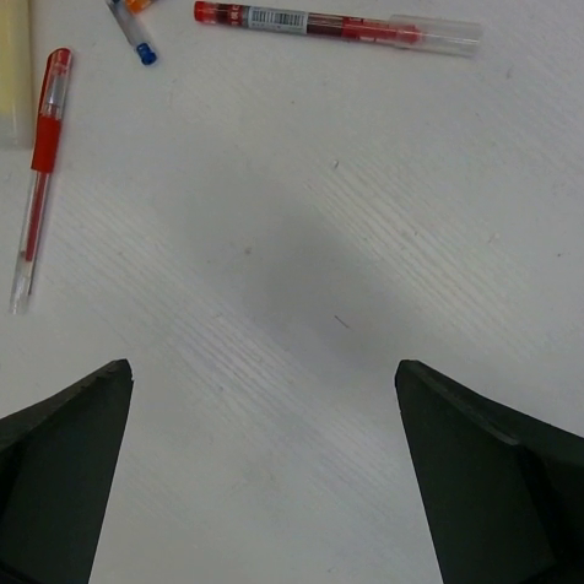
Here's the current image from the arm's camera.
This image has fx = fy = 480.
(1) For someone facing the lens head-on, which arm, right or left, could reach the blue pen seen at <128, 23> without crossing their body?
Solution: Right
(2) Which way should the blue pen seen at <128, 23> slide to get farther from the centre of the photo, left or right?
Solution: Left
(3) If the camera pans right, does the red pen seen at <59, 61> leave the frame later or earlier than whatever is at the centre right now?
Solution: Earlier
